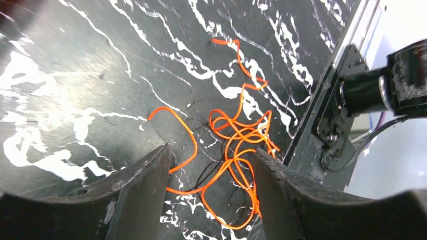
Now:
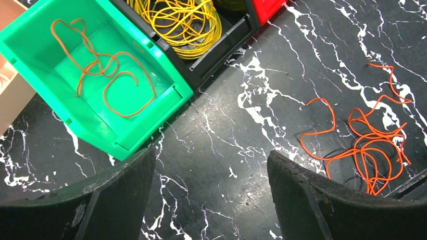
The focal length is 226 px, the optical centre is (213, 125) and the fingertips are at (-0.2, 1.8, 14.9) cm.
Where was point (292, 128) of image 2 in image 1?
[139, 164]
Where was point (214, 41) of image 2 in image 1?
out of view
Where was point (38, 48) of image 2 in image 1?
out of view
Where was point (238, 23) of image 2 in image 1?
out of view
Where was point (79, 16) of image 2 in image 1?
out of view
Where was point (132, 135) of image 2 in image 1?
out of view
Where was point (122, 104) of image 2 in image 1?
out of view
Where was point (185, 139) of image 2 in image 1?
out of view
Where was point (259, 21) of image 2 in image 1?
out of view
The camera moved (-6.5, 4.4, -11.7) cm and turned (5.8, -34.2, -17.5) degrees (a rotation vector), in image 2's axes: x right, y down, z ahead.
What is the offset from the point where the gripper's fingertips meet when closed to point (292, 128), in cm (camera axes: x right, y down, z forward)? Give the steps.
Match in image 1: (139, 164)
Lens distortion: small
Without the rotation = (139, 164) rotated by (-5.8, 34.2, 17.5) degrees = (264, 184)
Parallax in y = 184 − 128 = 56 px
Pixels from centre = 184 − 125 = 59 px
Depth = (focal length × move down − pixels from centre × move ahead) ÷ parallax = (226 × 4.4 − 59 × (-11.7)) ÷ 56 = (994.4 − (-690.3)) ÷ 56 = 1684.7 ÷ 56 = 30.1 cm
Right of the camera = (x − centre x) × depth ÷ focal length = (292 − 213) × 30.1 ÷ 226 = 10.5 cm
Down from the camera = (y − centre y) × depth ÷ focal length = (128 − 125) × 30.1 ÷ 226 = 0.4 cm
Offset = (right, down, depth) − fingertips = (10.5, 0.4, 30.1) − (-0.2, 1.8, 14.9) = (10.7, -1.4, 15.2) cm
Would closing now pinch that exact spot? no
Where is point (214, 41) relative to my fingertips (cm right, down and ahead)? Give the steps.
Match in image 1: out of view, so can't triangulate
Depth by eye ≈ 30.0 cm
Right of the camera = (x − centre x) × depth ÷ focal length = (214 − 213) × 30.0 ÷ 226 = 0.1 cm
Down from the camera = (y − centre y) × depth ÷ focal length = (41 − 125) × 30.0 ÷ 226 = -11.2 cm
Offset = (right, down, depth) − fingertips = (0.1, -11.2, 30.0) − (-0.2, 1.8, 14.9) = (0.3, -13.0, 15.1) cm
Would closing now pinch that exact spot? no
